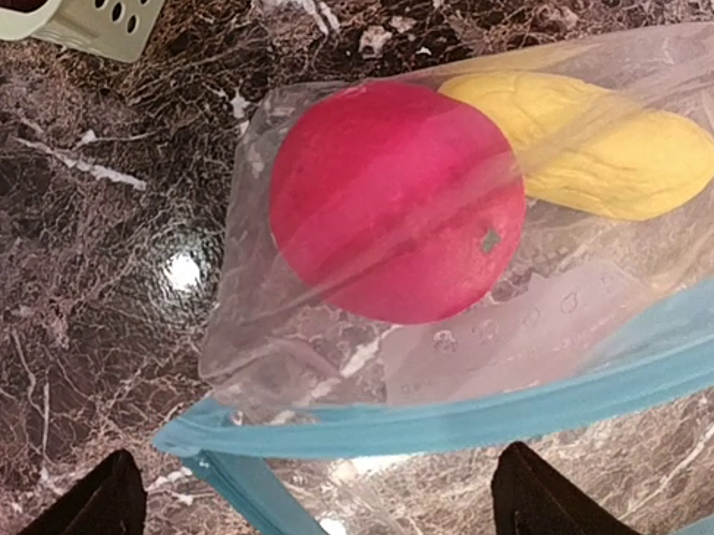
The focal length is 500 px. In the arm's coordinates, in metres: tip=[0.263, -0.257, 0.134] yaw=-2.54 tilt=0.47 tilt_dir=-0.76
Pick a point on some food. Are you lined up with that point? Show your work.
Food: at (651, 176)
Going straight down, the gripper lands at: (346, 352)
Gap right in the picture ≈ 0.114 m
Gap up in the picture ≈ 0.067 m
Picture right, in the arm's axes = (cos(yaw), sin(yaw)) = (cos(-2.54), sin(-2.54)) = (-0.824, -0.566)
Picture up, in the arm's axes = (-sin(yaw), cos(yaw)) = (0.566, -0.824)
Move = gap right × picture right + gap up × picture up = 0.114 × (-0.824, -0.566) + 0.067 × (0.566, -0.824) = (-0.056, -0.120) m
Target = tip + move = (0.263, -0.257) + (-0.056, -0.120) = (0.207, -0.377) m
Distance to move = √((-0.056)² + (-0.120)²) = 0.132 m
Lined up (within 0.02 m)? 0.132 ≥ 0.02, so no
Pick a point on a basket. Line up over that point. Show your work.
Basket: at (104, 5)
Going straight down, the gripper lands at: (346, 352)
Gap right in the picture ≈ -0.089 m
Gap up in the picture ≈ 0.140 m
Picture right, in the arm's axes = (cos(yaw), sin(yaw)) = (cos(-2.54), sin(-2.54)) = (-0.824, -0.566)
Picture up, in the arm's axes = (-sin(yaw), cos(yaw)) = (0.566, -0.824)
Move = gap right × picture right + gap up × picture up = -0.089 × (-0.824, -0.566) + 0.140 × (0.566, -0.824) = (0.153, -0.065) m
Target = tip + move = (0.263, -0.257) + (0.153, -0.065) = (0.416, -0.322) m
Distance to move = √(0.153² + (-0.065)²) = 0.166 m
Lined up before moving (within 0.02 m)? 0.166 ≥ 0.02, so no
